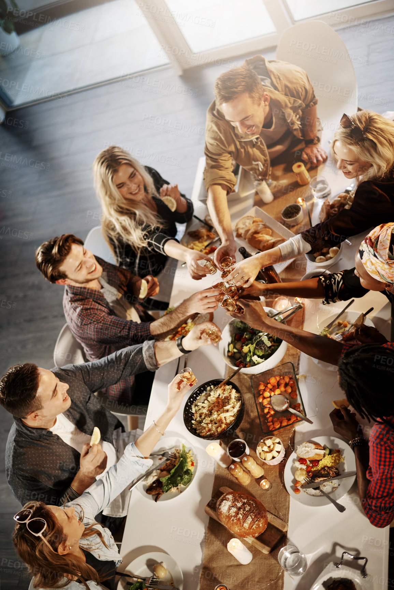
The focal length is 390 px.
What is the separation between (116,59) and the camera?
6242 millimetres

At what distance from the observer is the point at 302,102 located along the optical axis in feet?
8.96

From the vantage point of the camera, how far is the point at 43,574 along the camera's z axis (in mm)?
1657

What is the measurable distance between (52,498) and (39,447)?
294mm

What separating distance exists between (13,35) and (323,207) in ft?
22.3

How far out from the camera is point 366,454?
64.5 inches

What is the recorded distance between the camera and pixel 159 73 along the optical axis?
5.85m

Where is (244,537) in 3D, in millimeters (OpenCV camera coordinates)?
(204, 1054, 1703)

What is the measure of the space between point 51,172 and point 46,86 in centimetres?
194

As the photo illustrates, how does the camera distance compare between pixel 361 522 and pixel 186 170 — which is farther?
pixel 186 170

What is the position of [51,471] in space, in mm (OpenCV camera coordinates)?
(-806, 976, 2170)

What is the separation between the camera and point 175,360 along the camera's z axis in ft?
7.88

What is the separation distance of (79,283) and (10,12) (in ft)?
19.9

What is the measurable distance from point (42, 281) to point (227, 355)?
3490 millimetres

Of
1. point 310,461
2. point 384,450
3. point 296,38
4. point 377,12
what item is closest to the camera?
point 384,450

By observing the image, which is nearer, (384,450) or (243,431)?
(384,450)

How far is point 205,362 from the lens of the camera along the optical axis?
90.8 inches

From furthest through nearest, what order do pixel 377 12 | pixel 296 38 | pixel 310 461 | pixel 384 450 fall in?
pixel 377 12 → pixel 296 38 → pixel 310 461 → pixel 384 450

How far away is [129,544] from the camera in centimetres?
192

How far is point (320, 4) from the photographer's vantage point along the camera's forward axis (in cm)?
466

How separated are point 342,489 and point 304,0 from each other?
5297mm

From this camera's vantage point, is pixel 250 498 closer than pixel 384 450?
No

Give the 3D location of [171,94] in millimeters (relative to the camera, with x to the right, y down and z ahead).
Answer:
(-361, -2871, 5605)
